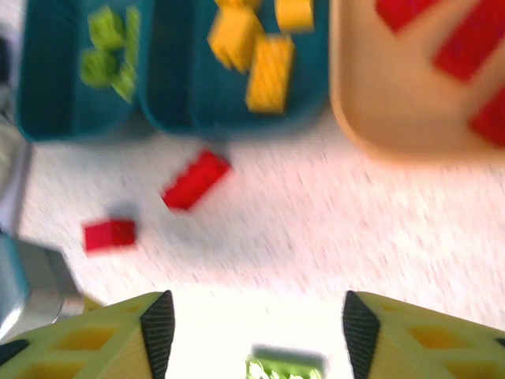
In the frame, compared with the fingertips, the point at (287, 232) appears higher.
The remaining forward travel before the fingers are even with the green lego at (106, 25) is 0.33 metres.
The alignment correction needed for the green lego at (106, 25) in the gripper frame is 0.17 metres left and 0.09 metres up.
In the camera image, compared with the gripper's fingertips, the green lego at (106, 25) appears higher.
